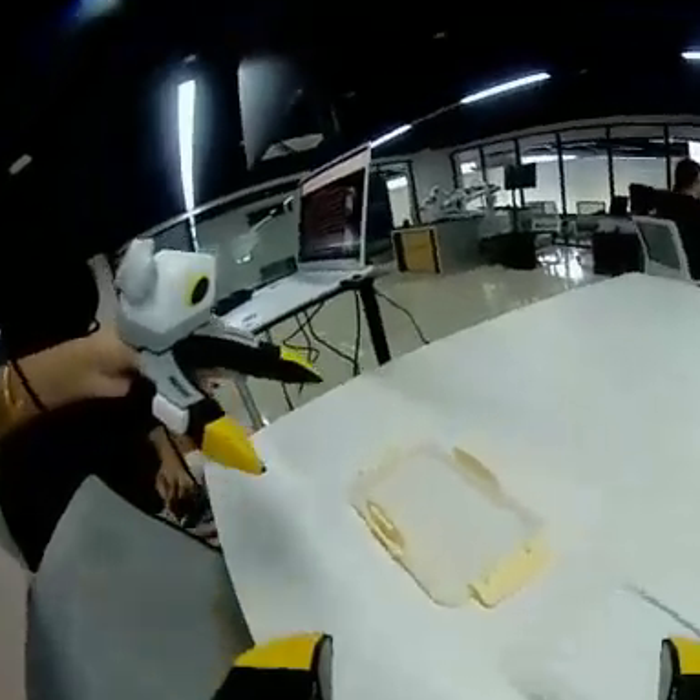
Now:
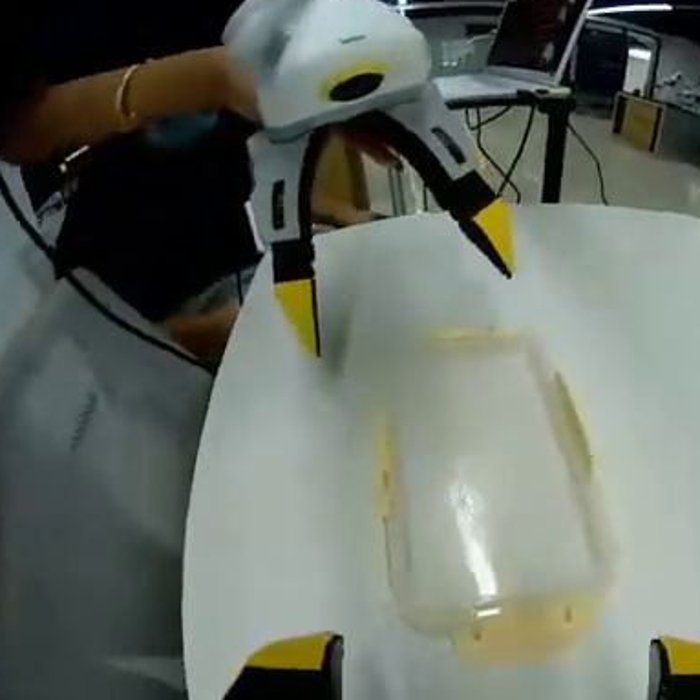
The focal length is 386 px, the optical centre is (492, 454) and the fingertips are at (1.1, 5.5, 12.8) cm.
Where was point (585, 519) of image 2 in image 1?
[510, 509]
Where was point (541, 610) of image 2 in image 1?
[513, 557]
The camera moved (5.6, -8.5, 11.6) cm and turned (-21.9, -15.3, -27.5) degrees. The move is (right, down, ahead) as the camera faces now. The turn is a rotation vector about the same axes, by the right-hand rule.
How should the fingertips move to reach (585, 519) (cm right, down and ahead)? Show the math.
Same point in image 1: (510, 509)
Lens distortion: small
Corrected for the turn = (510, 509) rotated by (21.9, 15.3, 27.5) degrees = (622, 392)
Disparity in y = 392 - 519 = -127 px
Pixels from centre = 392 - 454 = -62 px
Depth = (focal length * move down - pixels from centre * move ahead) / disparity = (386 * (-8.5) - (-62) * 11.6) / (-127) = (-3281 - (-719.2)) / (-127) = -2561.8 / (-127) = 20.2 cm
Right of the camera ≈ 5.1 cm
Down from the camera ≈ 3.6 cm
From the fingertips = (right, down, depth) - fingertips = (5.1, 3.6, 20.2) - (1.1, 5.5, 12.8) = (4.0, -1.9, 7.4) cm
Would the fingertips close on that exact spot? no
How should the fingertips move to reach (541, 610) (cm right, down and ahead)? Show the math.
Same point in image 1: (513, 557)
Lens distortion: small
Corrected for the turn = (513, 557) rotated by (21.9, 15.3, 27.5) degrees = (599, 436)
Disparity in y = 436 - 610 = -174 px
Pixels from centre = 436 - 454 = -18 px
Depth = (focal length * move down - pixels from centre * move ahead) / disparity = (386 * (-8.5) - (-18) * 11.6) / (-174) = (-3281 - (-208.8)) / (-174) = -3072.2 / (-174) = 17.7 cm
Right of the camera ≈ 2.4 cm
Down from the camera ≈ 7.6 cm
From the fingertips = (right, down, depth) - fingertips = (2.4, 7.6, 17.7) - (1.1, 5.5, 12.8) = (1.3, 2.1, 4.9) cm
Would the fingertips close on that exact spot? no
